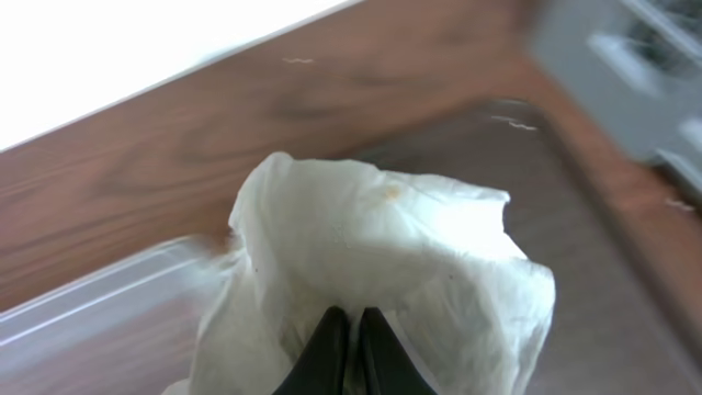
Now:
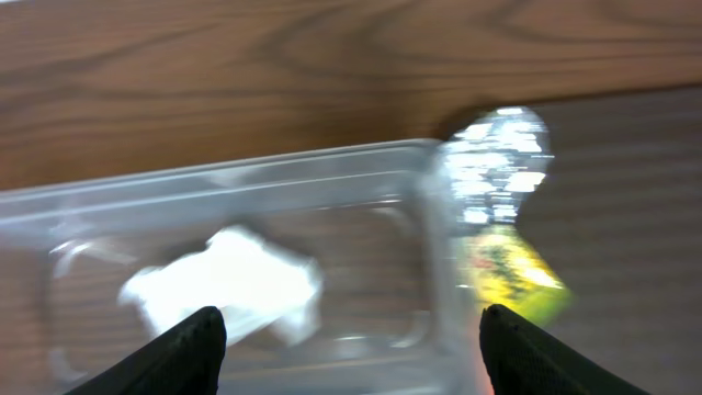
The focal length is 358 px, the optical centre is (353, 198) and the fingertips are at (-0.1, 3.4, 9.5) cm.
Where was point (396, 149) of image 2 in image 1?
[160, 252]
